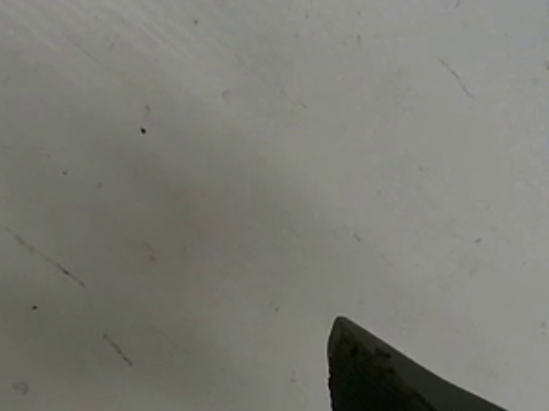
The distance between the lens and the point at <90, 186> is 9.1in.
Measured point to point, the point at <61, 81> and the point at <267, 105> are 2.5in apart.
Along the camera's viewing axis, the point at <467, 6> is 8.9in out.
